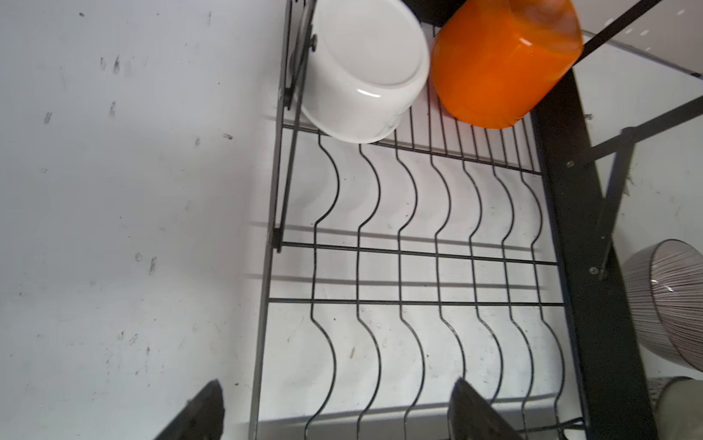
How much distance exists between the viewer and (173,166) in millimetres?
217

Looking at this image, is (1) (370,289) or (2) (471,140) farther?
(2) (471,140)

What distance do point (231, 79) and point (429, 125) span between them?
7.51 inches

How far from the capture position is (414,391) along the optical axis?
22.7cm

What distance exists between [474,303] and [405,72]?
181 millimetres

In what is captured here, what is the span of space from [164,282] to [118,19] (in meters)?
0.210

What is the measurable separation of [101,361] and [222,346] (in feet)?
0.233

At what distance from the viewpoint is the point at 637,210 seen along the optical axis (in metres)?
0.397

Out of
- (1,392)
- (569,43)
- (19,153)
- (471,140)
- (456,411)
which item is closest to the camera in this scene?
(456,411)

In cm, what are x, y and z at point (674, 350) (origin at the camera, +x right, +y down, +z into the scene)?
(28.1, 10.7, 26.6)

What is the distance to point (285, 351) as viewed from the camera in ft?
0.680

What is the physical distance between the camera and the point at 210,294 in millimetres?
202

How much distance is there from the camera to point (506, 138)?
0.324 m

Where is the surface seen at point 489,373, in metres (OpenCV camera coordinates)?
(0.118, 0.123, 0.253)

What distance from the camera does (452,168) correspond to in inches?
11.56

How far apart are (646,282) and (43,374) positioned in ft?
1.541

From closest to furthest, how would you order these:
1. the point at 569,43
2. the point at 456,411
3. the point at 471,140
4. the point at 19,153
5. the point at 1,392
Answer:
1. the point at 456,411
2. the point at 1,392
3. the point at 19,153
4. the point at 569,43
5. the point at 471,140

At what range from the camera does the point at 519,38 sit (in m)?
0.230

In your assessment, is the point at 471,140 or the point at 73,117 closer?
the point at 73,117

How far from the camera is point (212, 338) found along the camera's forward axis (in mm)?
196

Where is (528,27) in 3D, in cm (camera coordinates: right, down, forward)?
(13.6, -13.9, 23.6)

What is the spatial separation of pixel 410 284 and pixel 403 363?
2.30 inches
